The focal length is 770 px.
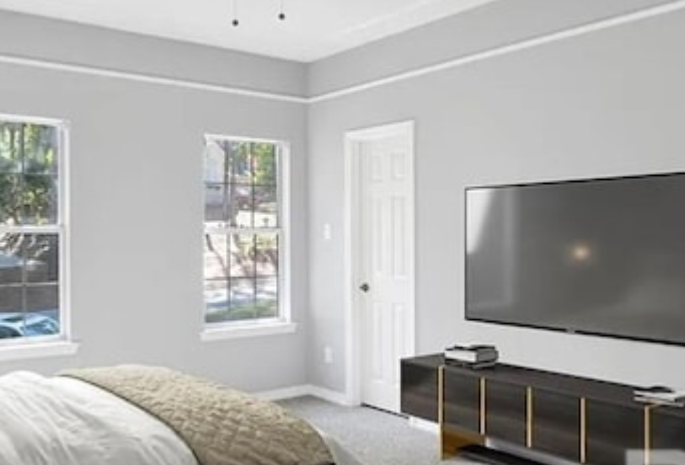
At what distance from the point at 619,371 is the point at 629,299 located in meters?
0.37

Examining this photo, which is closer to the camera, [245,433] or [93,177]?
[245,433]

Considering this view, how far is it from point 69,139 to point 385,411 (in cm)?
274

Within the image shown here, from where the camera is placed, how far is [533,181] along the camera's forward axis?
13.9 ft

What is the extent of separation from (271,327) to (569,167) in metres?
2.56

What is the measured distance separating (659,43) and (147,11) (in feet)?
9.21

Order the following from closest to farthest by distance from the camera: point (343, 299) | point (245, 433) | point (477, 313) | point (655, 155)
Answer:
point (245, 433)
point (655, 155)
point (477, 313)
point (343, 299)

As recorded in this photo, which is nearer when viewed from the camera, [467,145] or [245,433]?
[245,433]

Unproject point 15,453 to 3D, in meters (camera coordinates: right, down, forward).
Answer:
(-0.94, 0.64, 2.19)

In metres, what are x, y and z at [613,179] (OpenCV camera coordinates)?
(1.31, -0.26, 3.81)

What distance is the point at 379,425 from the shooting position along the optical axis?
16.2 feet

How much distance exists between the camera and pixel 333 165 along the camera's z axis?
5.62 meters

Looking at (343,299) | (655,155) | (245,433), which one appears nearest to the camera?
(245,433)

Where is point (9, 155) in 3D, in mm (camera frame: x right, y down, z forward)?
(-2015, -466, 4568)

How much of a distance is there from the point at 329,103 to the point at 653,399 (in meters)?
3.16

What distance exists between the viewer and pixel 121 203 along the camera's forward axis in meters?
4.88

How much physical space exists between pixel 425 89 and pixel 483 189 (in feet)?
2.71

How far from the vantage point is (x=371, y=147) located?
214 inches

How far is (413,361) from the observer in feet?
14.5

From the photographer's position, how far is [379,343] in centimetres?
542

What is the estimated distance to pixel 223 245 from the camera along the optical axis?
5.49 meters

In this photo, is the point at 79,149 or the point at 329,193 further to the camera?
the point at 329,193

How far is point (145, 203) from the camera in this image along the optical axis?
16.4ft
